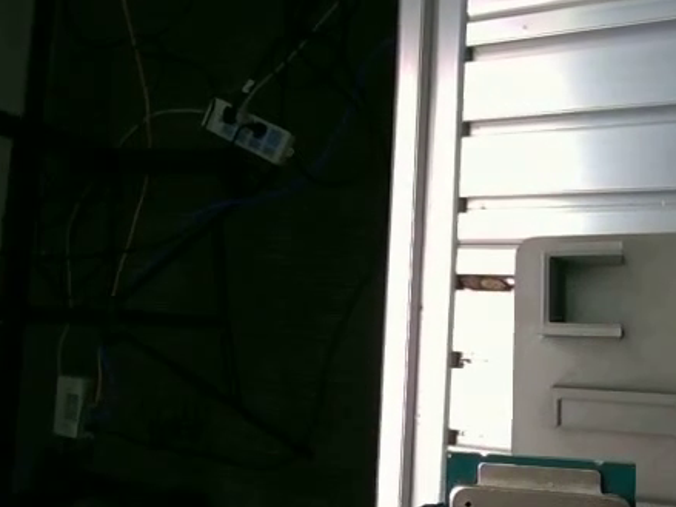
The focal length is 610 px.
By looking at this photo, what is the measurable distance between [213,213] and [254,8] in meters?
0.461

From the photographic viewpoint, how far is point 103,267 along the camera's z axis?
1.540 meters

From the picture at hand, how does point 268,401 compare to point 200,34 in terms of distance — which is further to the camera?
point 200,34

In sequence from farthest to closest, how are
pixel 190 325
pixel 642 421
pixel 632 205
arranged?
pixel 190 325 > pixel 632 205 > pixel 642 421

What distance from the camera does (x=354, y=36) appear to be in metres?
1.272

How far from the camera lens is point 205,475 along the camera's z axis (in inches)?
51.23

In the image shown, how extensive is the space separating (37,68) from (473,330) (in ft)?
5.328

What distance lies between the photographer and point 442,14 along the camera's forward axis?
1.028ft

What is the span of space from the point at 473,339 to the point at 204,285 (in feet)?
3.770

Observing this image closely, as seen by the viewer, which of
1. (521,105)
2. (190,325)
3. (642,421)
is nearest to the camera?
(642,421)

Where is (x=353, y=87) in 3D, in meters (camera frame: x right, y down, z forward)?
(0.031, -0.332, 1.260)

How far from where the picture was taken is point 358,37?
1268mm

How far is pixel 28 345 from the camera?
1620 millimetres

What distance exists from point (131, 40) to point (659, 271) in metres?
1.571

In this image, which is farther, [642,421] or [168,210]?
[168,210]

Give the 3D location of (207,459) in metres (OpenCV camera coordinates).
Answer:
(-0.288, 0.454, 1.307)

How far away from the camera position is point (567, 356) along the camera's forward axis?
26.4 cm

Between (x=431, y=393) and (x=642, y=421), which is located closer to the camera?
(x=642, y=421)

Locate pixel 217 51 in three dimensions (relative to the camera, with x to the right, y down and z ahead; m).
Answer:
(-0.274, -0.457, 1.433)

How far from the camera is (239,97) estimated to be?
1395mm

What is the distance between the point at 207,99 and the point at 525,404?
4.264 ft

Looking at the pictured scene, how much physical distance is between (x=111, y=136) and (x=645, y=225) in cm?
150.6

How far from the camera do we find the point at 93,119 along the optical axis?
1.597 metres
